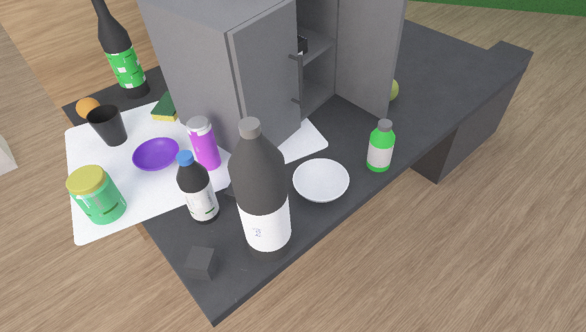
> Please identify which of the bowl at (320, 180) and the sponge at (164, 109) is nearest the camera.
the bowl
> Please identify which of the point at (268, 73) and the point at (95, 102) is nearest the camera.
the point at (268, 73)
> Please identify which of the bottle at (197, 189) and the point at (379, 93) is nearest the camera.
the bottle at (197, 189)
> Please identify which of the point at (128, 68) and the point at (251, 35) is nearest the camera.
the point at (251, 35)
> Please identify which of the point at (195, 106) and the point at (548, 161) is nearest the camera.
the point at (195, 106)
